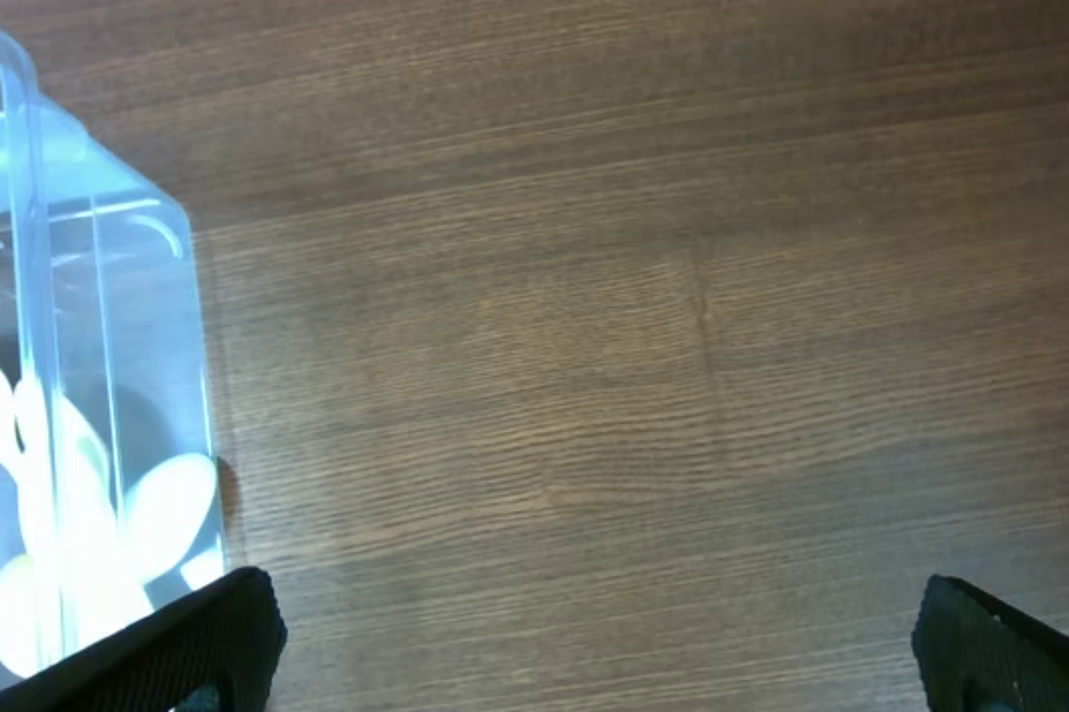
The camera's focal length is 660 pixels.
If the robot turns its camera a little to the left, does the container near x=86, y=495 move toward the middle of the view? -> yes
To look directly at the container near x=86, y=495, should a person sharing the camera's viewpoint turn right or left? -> left
